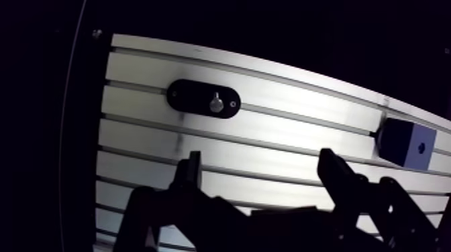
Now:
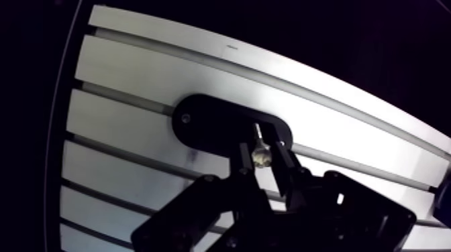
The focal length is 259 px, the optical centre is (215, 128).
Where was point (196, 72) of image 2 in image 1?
[178, 67]
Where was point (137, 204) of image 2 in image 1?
[149, 156]
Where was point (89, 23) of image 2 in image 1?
[111, 45]
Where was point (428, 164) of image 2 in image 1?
[359, 113]
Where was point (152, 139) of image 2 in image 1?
[156, 110]
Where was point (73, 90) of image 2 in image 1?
[105, 86]
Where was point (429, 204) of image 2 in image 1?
[372, 146]
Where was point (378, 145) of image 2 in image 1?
[307, 100]
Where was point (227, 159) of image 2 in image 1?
[204, 116]
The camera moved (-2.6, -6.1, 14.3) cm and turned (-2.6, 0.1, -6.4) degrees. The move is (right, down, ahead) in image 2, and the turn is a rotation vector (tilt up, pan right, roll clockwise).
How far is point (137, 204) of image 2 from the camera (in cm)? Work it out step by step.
Match in image 1: (149, 156)
Lens distortion: too large to triangulate
Depth ≈ 23.8 cm
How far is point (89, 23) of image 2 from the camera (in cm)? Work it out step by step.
Match in image 1: (111, 45)
Lens distortion: too large to triangulate
Depth ≈ 19.6 cm
